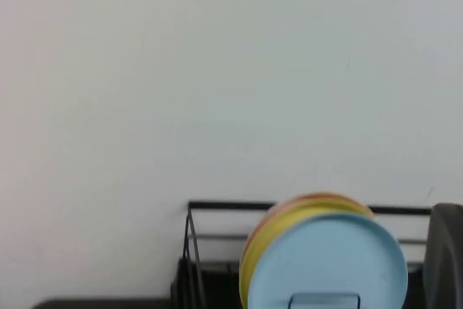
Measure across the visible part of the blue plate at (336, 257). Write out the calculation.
Physical size ≈ 17.4 cm
Opposite edges: (259, 260), (404, 260)
Apparent size = 404 - 259 = 145 px
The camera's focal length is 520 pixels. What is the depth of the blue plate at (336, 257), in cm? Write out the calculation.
Depth = focal length × physical size / apparent size = 520 × 17.4 / 145 = 62.4 cm
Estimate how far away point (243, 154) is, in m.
0.708
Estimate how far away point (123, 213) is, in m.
0.697
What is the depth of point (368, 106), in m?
0.718
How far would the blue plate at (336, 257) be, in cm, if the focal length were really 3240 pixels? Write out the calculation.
Depth = focal length × physical size / apparent size = 3240 × 17.4 / 145 = 388.8 cm
